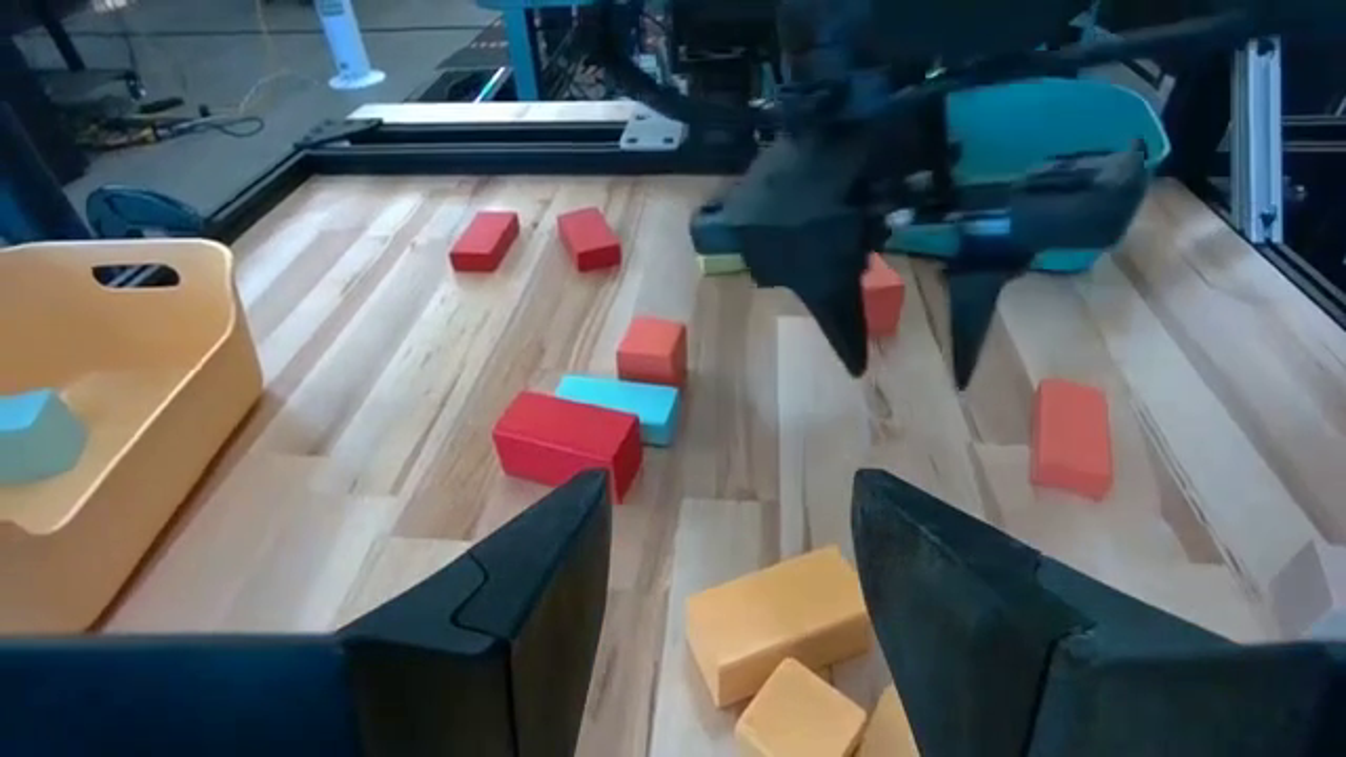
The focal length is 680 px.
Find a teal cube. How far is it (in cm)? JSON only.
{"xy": [45, 434], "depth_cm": 32.3}
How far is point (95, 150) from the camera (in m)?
3.020
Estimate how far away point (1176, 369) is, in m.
0.358
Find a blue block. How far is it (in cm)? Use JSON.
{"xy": [646, 400], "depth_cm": 33.3}
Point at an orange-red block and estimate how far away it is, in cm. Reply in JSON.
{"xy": [1073, 434], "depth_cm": 30.5}
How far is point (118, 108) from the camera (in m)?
3.308
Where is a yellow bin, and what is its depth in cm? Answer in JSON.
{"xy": [141, 354], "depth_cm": 38.1}
